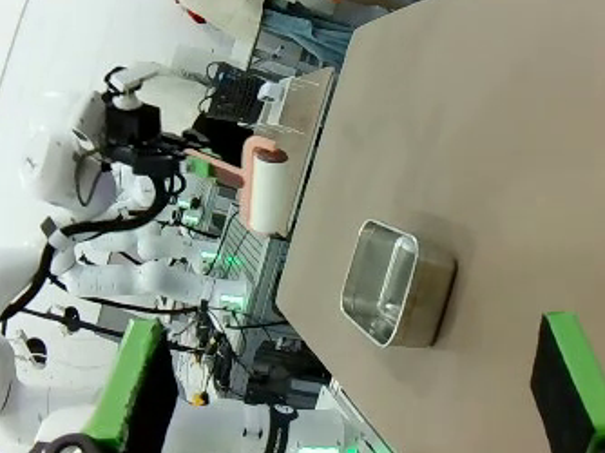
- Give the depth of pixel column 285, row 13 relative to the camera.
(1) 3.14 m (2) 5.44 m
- (1) 3.14 m
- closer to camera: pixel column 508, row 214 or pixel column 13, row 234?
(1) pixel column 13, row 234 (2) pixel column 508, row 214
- (2) pixel column 508, row 214
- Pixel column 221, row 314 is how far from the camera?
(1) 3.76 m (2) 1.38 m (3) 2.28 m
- (3) 2.28 m
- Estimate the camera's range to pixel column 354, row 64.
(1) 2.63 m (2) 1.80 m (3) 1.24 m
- (3) 1.24 m
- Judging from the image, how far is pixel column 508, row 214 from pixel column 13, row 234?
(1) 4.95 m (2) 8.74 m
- (1) 4.95 m
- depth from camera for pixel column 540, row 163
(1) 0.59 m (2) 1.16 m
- (1) 0.59 m
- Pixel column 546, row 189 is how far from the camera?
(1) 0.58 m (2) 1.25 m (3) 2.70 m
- (1) 0.58 m
